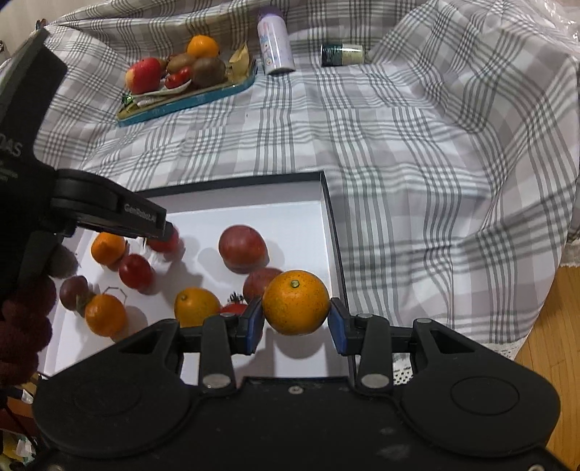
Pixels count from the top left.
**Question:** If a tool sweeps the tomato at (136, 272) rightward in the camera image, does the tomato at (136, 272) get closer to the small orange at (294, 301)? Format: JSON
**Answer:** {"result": "yes"}

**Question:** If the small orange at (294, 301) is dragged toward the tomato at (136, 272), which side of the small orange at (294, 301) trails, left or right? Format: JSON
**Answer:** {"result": "right"}

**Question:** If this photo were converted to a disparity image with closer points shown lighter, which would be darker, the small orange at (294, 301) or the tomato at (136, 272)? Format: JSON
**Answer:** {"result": "the tomato"}

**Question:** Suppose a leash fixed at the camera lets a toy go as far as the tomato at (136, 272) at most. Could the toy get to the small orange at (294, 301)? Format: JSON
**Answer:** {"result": "yes"}

